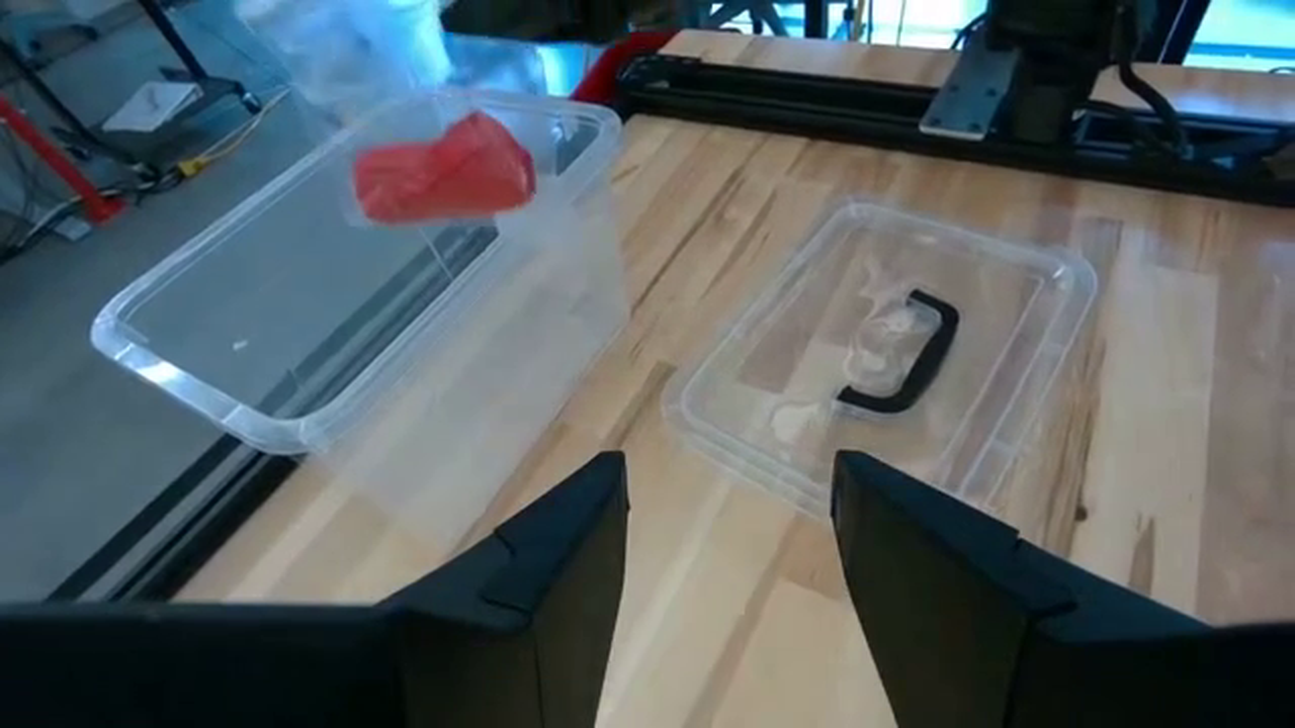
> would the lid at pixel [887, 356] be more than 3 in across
yes
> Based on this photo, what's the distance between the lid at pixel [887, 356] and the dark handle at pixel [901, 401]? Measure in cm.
3.8 cm
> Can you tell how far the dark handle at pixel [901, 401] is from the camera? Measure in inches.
15.5 in
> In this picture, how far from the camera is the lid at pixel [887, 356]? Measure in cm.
42.0 cm
